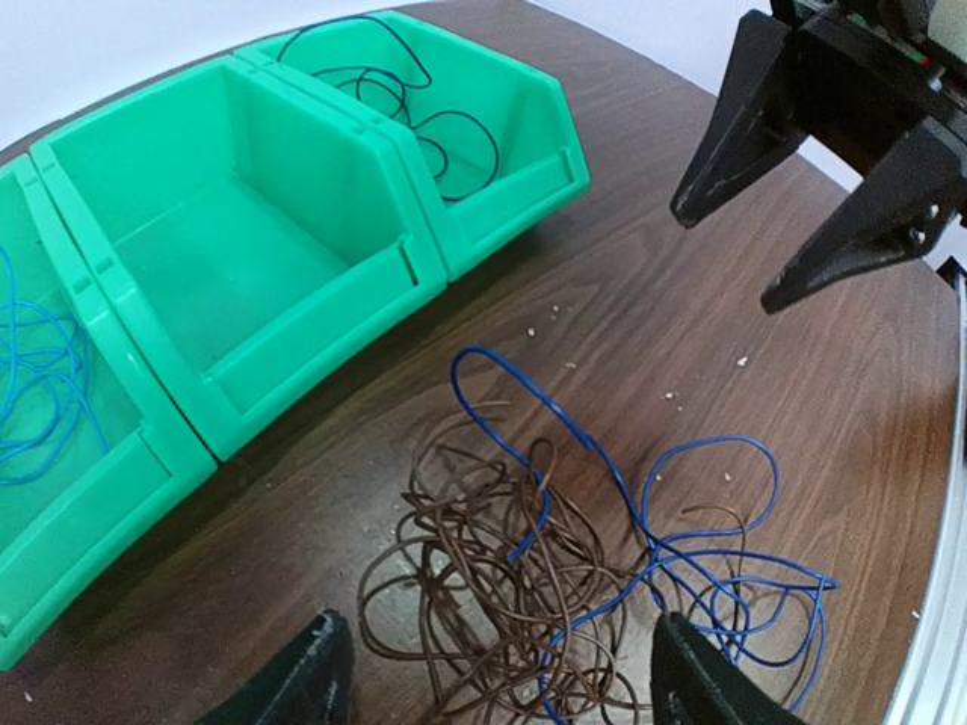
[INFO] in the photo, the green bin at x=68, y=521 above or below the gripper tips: Above
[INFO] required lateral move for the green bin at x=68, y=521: Left
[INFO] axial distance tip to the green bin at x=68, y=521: 1.0 in
